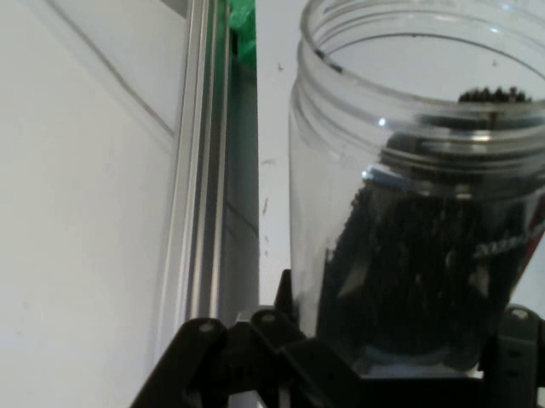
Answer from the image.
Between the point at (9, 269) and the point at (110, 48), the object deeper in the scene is the point at (110, 48).
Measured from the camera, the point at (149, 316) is 0.623 m away.
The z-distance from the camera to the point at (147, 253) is 0.658 m.
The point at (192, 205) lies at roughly 0.648 m from the camera.
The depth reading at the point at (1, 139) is 0.572 m.
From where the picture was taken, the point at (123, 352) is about 0.587 m away.
